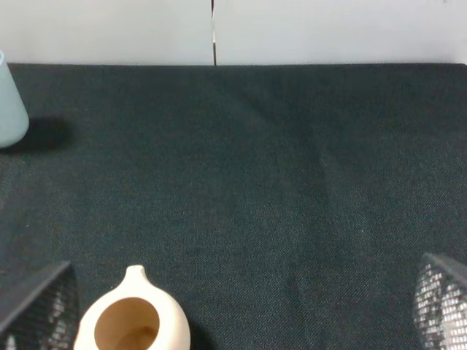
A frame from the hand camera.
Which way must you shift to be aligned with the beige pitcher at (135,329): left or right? Left
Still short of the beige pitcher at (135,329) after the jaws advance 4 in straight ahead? Yes
